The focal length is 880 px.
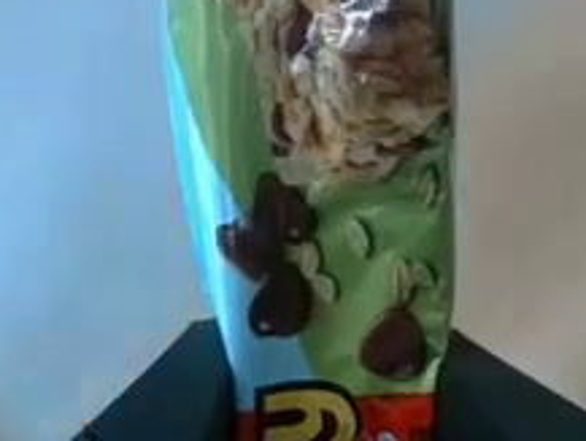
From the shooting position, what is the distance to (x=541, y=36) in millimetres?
207

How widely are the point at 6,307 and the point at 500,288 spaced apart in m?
0.14

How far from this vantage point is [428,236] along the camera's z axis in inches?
3.33

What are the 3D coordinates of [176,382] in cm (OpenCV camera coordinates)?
(-1.2, 1.6, 8.6)

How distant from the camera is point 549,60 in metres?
0.21

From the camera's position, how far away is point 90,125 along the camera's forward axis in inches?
9.66

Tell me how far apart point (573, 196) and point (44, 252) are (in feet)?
0.48

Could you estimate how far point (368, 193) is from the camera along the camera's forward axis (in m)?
0.08

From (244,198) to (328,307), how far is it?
0.043 ft

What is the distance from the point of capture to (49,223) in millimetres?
252

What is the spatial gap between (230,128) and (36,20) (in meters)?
0.18

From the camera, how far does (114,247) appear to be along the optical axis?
0.808 ft

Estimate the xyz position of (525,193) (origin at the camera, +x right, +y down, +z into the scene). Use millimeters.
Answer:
(55, -6, 211)

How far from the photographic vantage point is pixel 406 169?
84mm

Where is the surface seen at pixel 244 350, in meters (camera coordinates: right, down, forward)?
(-0.005, 0.013, 0.085)

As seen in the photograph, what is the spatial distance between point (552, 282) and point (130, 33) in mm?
128

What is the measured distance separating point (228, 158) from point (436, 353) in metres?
0.03

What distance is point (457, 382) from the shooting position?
0.294 feet
